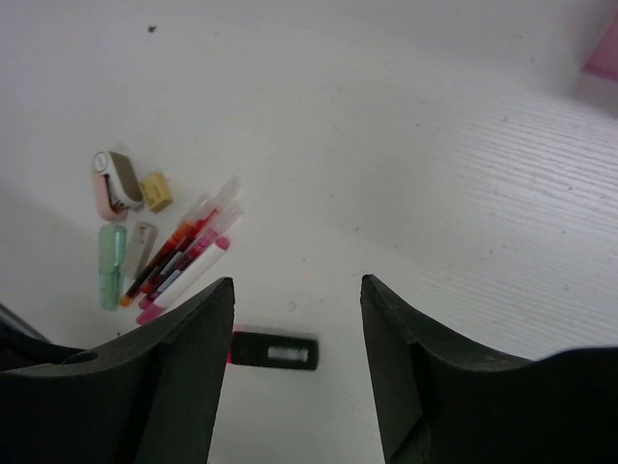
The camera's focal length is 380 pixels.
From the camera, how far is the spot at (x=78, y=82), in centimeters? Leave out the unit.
42.9
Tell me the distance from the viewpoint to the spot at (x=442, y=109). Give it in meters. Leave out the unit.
0.280
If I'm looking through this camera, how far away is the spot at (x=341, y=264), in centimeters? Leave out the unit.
30.0
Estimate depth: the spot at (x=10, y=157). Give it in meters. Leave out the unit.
0.465
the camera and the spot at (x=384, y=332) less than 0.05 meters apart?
no
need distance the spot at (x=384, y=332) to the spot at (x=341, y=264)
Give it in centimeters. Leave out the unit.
20.1
